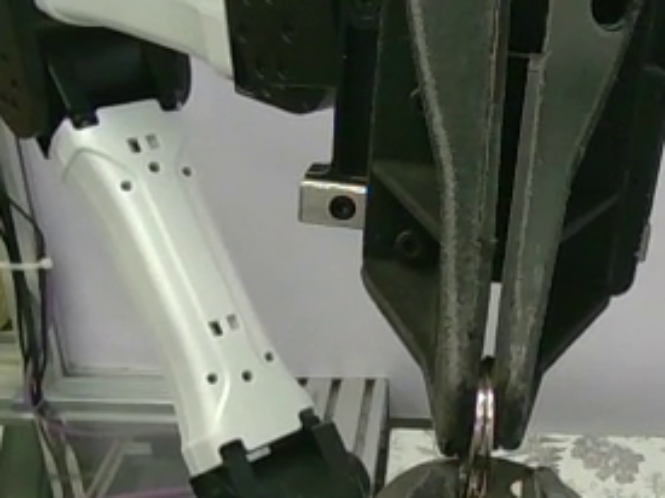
Q: Camera distance of the spot at pixel 480,187? No need to be exact.
A: approximately 15 cm
Q: What depth would a depth sensor at the camera report for the spot at pixel 521,351? No need to be exact.
A: approximately 14 cm
Q: Please report the distance between the lens and the spot at pixel 656,344. No need to be exact.
A: approximately 80 cm
Q: depth of the spot at pixel 301,431
No need to be exact.
A: approximately 51 cm
Q: The spot at pixel 656,344 to the spot at pixel 521,351, how far? No need to be exact.
A: approximately 71 cm
Q: Is the spot at pixel 238,305 more in the foreground than the spot at pixel 22,356?
A: yes
